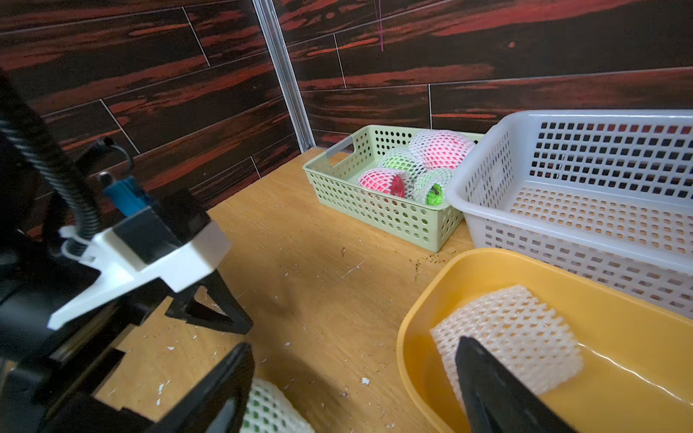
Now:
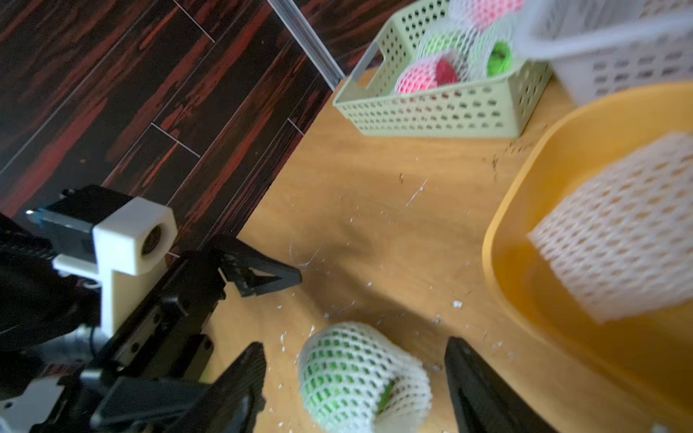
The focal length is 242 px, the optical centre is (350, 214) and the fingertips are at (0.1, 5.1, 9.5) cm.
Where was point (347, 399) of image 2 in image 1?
out of view
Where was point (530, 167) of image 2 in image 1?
[441, 278]
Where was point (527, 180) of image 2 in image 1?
[437, 287]
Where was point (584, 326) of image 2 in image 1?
[456, 416]
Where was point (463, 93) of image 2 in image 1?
[407, 207]
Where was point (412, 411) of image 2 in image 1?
out of view
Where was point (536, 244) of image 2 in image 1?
[435, 339]
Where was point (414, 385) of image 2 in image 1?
out of view
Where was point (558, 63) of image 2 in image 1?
[467, 215]
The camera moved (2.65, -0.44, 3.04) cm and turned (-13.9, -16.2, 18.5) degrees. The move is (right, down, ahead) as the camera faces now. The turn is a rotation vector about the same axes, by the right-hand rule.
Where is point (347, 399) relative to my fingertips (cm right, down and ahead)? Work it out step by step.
Same point in image 1: out of view, so can't triangulate
Depth ≈ 16.7 cm
Right of the camera ≈ -0.2 cm
Down from the camera ≈ 12.0 cm
From the fingertips = (right, down, depth) − fingertips = (-0.2, 12.0, 16.7) − (0.1, 5.1, 9.5) = (-0.3, 6.9, 7.2) cm
Would the fingertips close on that exact spot? no
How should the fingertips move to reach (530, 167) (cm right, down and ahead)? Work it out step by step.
Same point in image 1: (441, 278)
Lens distortion: small
With the camera's turn undone = (441, 278) rotated by (13.9, 16.2, -18.5) degrees = (536, 175)
Parallax in y = 175 − 167 = 8 px, too small to triangulate
Depth ≈ 17.4 cm
Right of the camera ≈ 12.9 cm
Down from the camera ≈ -3.1 cm
From the fingertips = (right, down, depth) − fingertips = (12.9, -3.1, 17.4) − (0.1, 5.1, 9.5) = (12.8, -8.2, 7.9) cm
Would the fingertips close on that exact spot? no
